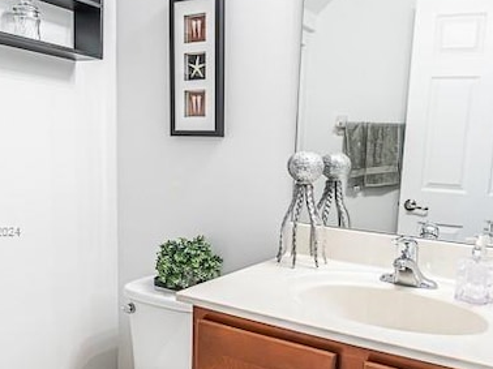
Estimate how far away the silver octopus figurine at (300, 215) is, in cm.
152.1
